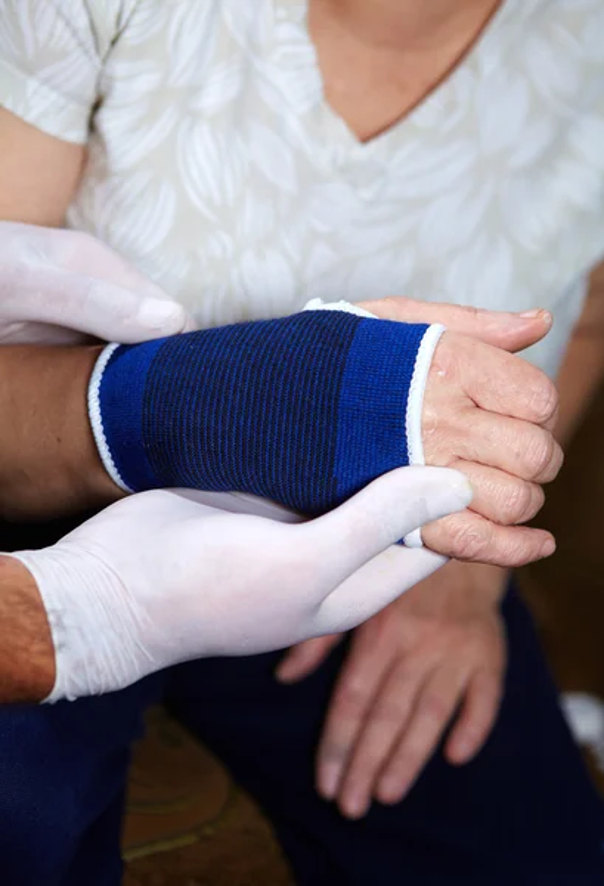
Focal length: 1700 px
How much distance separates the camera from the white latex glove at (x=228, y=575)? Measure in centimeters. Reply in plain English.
Its depth is about 68.5cm.
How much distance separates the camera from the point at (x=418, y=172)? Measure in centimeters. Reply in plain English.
Its depth is about 85.1cm.
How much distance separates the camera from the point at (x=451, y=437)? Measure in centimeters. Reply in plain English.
Its depth is about 71.3cm.
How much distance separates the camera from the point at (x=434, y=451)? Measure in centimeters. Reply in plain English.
Its depth is about 71.5cm.
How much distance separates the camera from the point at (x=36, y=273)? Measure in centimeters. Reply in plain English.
Its depth is about 77.5cm.
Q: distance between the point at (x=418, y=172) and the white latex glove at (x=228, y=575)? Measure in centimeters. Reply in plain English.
It's about 26.6cm.
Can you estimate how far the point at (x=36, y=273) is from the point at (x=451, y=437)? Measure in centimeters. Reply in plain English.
About 20.8cm, straight-line.
